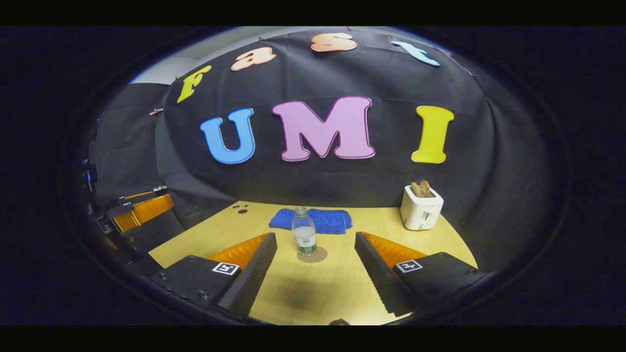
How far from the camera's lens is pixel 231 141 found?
653 mm

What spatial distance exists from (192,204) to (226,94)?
704 mm

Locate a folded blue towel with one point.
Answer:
(317, 218)

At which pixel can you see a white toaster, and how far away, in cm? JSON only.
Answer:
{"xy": [421, 208], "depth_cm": 43.6}

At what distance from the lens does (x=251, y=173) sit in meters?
0.72

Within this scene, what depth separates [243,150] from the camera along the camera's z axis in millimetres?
660

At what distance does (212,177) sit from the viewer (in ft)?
2.51

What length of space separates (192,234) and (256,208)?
1.193ft

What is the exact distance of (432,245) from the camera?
1.208 ft

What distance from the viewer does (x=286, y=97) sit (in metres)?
0.52

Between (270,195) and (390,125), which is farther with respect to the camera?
(270,195)

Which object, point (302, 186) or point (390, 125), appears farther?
point (302, 186)

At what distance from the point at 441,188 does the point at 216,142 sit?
42.73 inches

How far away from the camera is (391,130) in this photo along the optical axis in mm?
510

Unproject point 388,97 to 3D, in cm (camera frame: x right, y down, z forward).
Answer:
(28.9, -39.3, 44.7)

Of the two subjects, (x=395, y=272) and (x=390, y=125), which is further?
(x=390, y=125)

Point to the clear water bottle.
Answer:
[304, 236]

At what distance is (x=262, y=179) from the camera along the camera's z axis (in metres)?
0.72

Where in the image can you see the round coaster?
[315,257]

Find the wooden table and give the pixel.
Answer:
(352, 288)

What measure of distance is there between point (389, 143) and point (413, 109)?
192 mm

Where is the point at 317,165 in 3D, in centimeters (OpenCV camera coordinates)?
(3.1, -11.8, 64.4)
